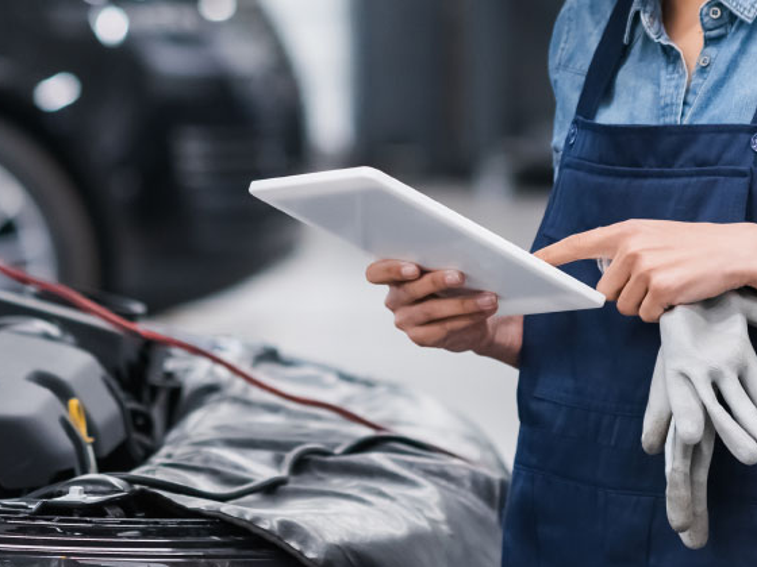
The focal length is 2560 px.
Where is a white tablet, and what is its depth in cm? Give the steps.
Pixel: (425, 236)
Edges: (260, 180), (598, 305)
Apparent size = √((598 - 260)² + (305 - 180)²) = 360 px
Physical size ≈ 25.7 cm
Distance = focal length × physical size / apparent size = 2560 × 25.7 / 360 = 182.8 cm
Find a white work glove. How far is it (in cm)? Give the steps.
Pixel: (702, 390)
Edges: (684, 544), (745, 293)
Apparent size = √((745 - 684)² + (544 - 293)²) = 258 px
Physical size ≈ 18.5 cm
Distance = focal length × physical size / apparent size = 2560 × 18.5 / 258 = 183.6 cm
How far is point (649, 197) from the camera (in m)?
1.93
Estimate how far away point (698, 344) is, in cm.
183.1
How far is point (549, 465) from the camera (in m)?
2.01
